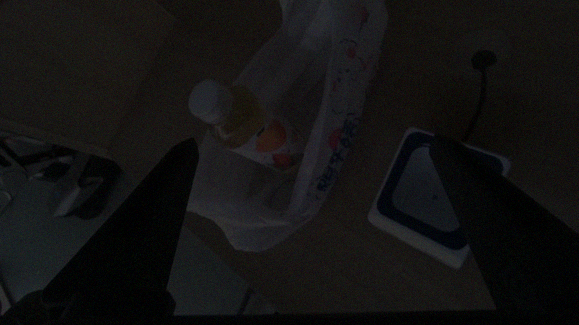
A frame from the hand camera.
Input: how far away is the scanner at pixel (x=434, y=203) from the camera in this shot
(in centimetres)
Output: 27.4 cm
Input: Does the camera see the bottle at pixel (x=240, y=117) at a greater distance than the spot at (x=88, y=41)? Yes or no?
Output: no
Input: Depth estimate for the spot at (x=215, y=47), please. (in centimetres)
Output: 56.8 cm
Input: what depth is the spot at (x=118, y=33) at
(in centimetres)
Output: 56.6 cm
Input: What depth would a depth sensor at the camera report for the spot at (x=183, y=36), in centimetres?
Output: 62.5 cm
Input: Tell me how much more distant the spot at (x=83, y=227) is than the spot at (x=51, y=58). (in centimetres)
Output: 123.2 cm
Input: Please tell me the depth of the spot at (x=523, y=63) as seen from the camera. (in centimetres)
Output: 32.5 cm
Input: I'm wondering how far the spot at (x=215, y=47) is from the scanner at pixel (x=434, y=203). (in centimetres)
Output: 48.0 cm
